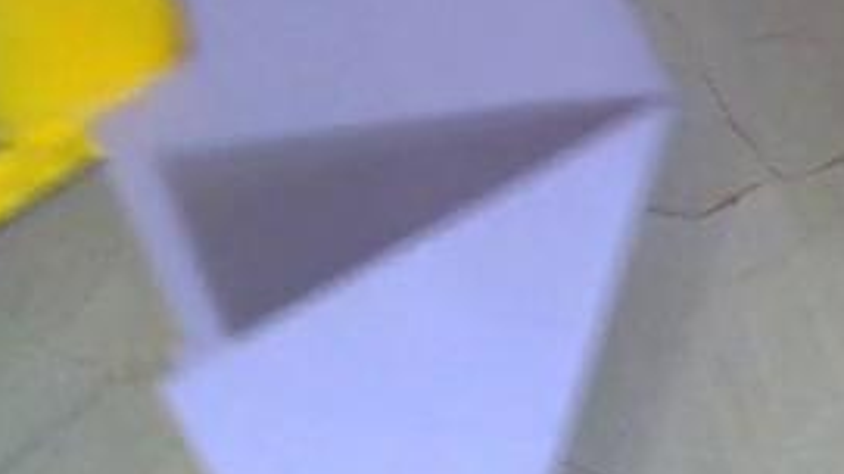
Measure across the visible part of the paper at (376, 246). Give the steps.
Physical span ≈ 9.0 cm
Edge pixels: (187, 341), (669, 100)
Span in the image = √((669 − 187)² + (341 − 100)²) = 539 px
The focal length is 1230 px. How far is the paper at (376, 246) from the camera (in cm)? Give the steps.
Depth = focal length × physical span / span in the image = 1230 × 9.0 / 539 = 20.5 cm
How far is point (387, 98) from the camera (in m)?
0.207
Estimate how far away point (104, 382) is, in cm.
32.1
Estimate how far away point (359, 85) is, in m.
0.207
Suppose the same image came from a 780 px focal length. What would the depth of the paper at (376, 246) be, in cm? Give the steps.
Depth = focal length × physical span / span in the image = 780 × 9.0 / 539 = 13.0 cm
